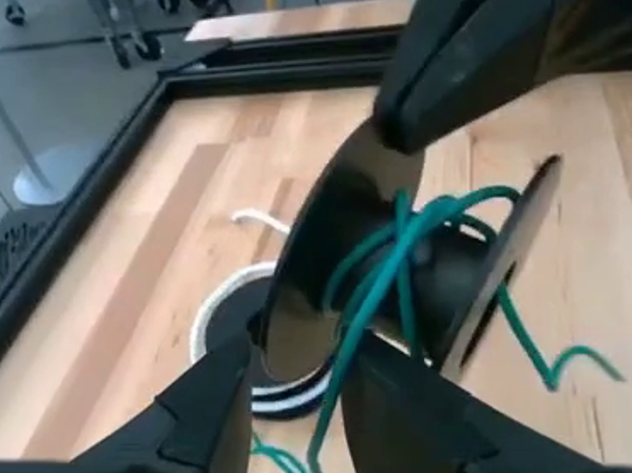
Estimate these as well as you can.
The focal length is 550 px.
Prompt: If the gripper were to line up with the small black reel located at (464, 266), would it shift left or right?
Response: right

